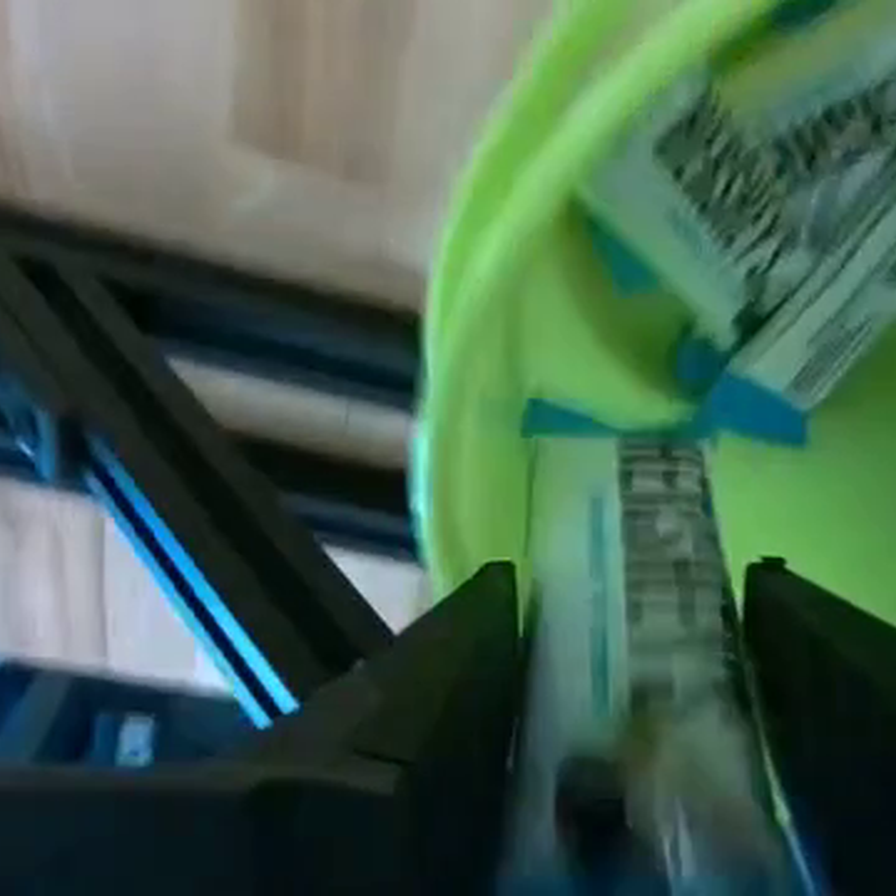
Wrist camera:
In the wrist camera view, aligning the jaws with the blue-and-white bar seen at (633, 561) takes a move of one millimetre to the left and eight millimetres up.
